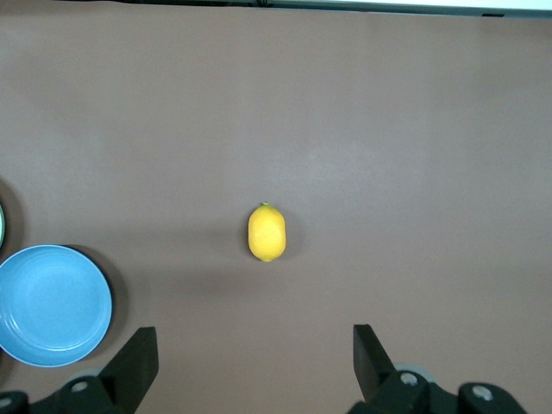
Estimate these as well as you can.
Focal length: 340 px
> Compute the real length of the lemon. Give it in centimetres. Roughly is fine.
It's 9 centimetres long.
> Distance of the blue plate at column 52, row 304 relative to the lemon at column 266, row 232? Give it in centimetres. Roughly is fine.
I'd say 37 centimetres.
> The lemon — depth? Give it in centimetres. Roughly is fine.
50 centimetres or so.
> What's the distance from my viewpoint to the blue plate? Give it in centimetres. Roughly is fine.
Roughly 54 centimetres from the viewpoint.
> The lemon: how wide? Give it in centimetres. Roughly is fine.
I'd estimate 6 centimetres.
